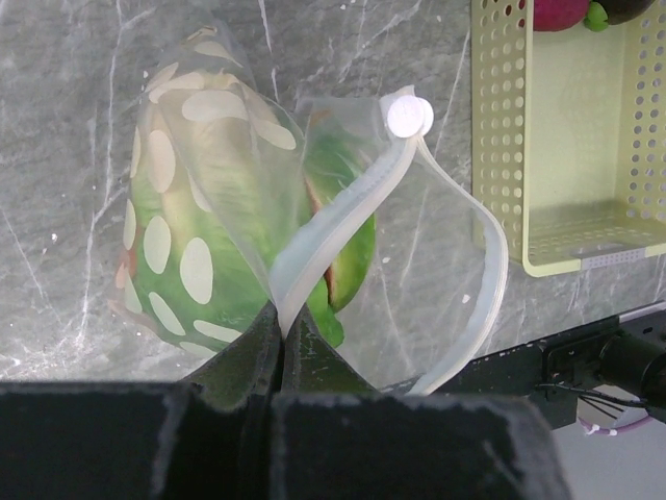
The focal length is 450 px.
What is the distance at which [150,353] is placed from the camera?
37.8cm

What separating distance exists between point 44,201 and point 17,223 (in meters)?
0.026

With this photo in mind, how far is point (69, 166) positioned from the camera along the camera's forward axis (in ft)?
1.084

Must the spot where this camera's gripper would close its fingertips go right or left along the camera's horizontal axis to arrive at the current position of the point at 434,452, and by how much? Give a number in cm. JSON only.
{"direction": "right", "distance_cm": 2.1}

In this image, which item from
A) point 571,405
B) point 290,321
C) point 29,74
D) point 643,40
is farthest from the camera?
point 571,405

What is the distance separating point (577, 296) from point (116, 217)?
1.651 feet

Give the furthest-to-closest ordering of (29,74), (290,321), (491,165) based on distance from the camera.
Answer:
(491,165) > (29,74) > (290,321)

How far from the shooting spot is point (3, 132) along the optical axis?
0.312 m

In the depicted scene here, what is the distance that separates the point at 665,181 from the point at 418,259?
0.849 ft

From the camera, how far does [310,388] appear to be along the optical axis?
0.077 m

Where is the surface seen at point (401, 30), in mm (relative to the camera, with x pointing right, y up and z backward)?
(60, 195, -404)

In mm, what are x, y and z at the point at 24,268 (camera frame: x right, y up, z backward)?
(-239, -14, -332)

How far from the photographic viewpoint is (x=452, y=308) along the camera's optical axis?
0.480 m

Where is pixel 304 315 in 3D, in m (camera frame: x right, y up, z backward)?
(-0.008, -0.018, -0.124)

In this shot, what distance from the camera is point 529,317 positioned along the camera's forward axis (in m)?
0.520

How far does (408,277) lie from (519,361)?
0.186 m

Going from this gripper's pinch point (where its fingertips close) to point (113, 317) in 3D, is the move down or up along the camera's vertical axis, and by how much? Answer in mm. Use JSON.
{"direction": "down", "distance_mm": 37}

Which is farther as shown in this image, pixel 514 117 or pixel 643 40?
pixel 643 40

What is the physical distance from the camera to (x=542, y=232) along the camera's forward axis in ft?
1.610

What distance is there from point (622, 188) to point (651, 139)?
5.7 cm

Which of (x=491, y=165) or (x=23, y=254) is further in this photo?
(x=491, y=165)

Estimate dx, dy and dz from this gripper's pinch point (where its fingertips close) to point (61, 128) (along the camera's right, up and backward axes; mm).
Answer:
(-189, 109, -176)

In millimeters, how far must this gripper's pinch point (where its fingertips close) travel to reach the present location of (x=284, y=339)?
42

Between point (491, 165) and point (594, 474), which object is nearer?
point (491, 165)

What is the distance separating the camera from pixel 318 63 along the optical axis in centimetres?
38.3

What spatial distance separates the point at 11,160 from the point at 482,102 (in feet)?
1.287

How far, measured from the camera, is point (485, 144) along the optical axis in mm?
420
